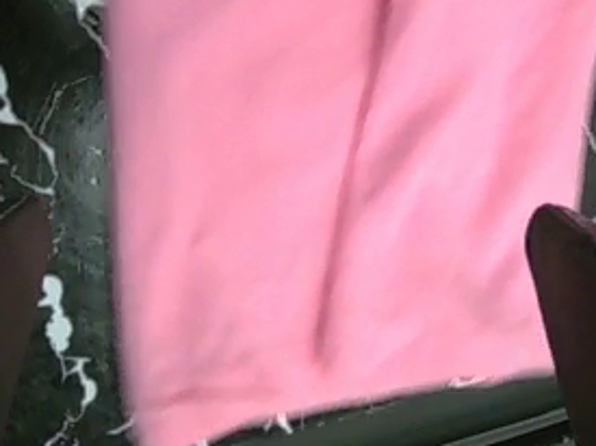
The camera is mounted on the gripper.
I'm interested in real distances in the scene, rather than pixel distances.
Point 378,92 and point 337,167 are 3.2 centimetres apart.
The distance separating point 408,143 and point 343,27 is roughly 5.4 centimetres.
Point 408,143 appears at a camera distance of 32.5 centimetres.
